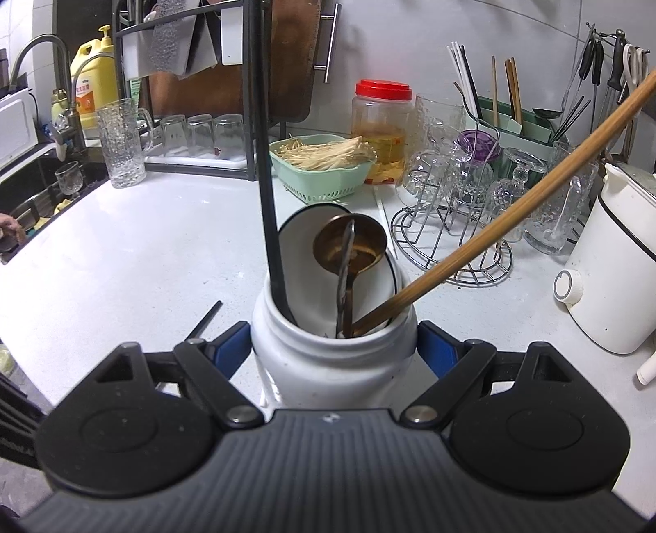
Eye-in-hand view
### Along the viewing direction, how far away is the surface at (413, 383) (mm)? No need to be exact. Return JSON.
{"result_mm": 198}

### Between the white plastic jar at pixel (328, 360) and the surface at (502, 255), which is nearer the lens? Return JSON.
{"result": "white plastic jar at pixel (328, 360)"}

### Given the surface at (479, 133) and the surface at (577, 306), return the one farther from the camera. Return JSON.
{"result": "surface at (479, 133)"}

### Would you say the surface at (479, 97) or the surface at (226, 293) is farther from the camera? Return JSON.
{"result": "surface at (479, 97)"}

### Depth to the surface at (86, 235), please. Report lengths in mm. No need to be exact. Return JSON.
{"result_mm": 334}

